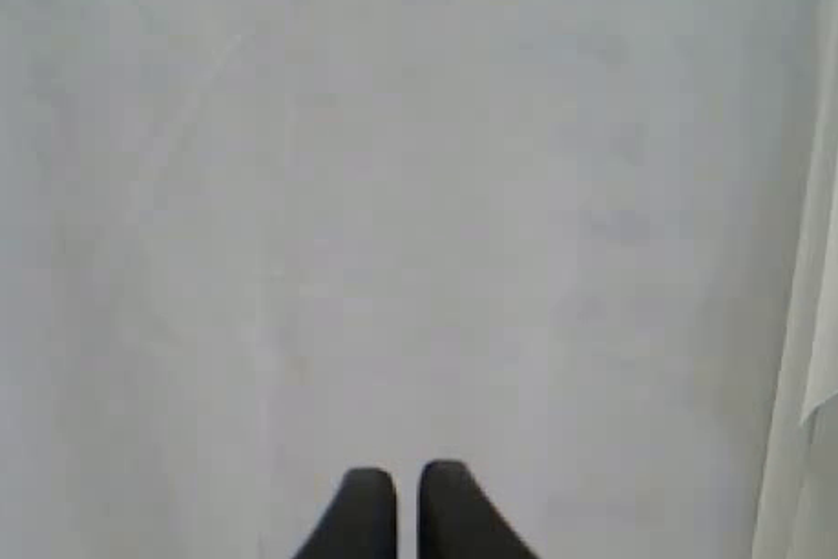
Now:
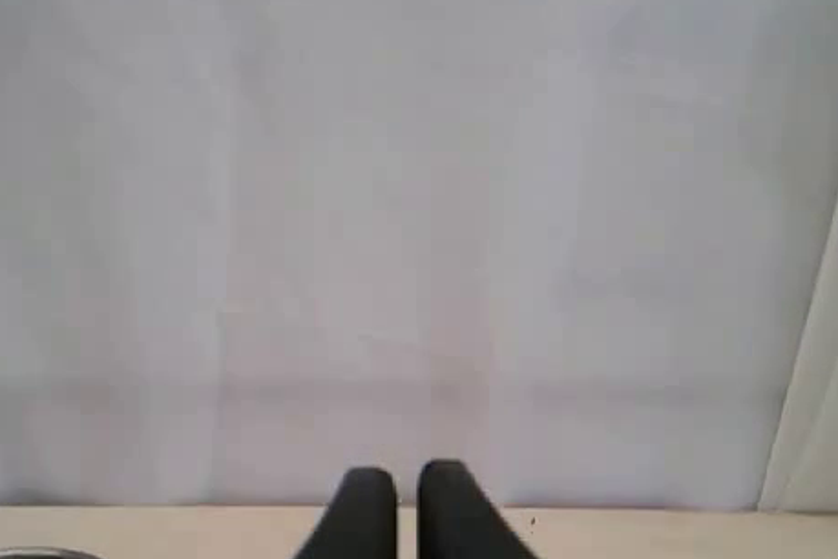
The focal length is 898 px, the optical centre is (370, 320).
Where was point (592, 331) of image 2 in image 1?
[573, 551]
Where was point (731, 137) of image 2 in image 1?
[676, 394]
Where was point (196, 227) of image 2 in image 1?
[242, 467]
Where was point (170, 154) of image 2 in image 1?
[223, 410]
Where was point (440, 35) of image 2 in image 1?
[439, 318]
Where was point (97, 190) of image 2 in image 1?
[163, 439]
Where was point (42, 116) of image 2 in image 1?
[122, 382]
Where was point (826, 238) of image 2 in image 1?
[761, 474]
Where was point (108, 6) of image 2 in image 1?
[178, 300]
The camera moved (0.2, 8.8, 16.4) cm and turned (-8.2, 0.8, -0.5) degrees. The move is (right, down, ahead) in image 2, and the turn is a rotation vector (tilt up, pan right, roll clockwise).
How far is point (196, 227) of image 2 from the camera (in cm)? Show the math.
Same point in image 1: (242, 467)
Lens distortion: small
Corrected for the turn = (242, 467) rotated by (8.2, -0.8, 0.5) degrees = (230, 336)
Parallax in y = 336 - 227 = 109 px
Pixels from centre = 336 - 320 = 16 px
Depth = (focal length * move down - pixels from centre * move ahead) / parallax = (898 * 8.8 - 16 * 16.4) / 109 = (7902.4 - 262.4) / 109 = 7640 / 109 = 70.1 cm
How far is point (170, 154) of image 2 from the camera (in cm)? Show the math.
Same point in image 1: (223, 410)
Lens distortion: small
Corrected for the turn = (223, 410) rotated by (8.2, -0.8, 0.5) degrees = (210, 280)
Parallax in y = 280 - 154 = 126 px
Pixels from centre = 280 - 320 = -40 px
Depth = (focal length * move down - pixels from centre * move ahead) / parallax = (898 * 8.8 - (-40) * 16.4) / 126 = (7902.4 - (-656)) / 126 = 8558.4 / 126 = 67.9 cm
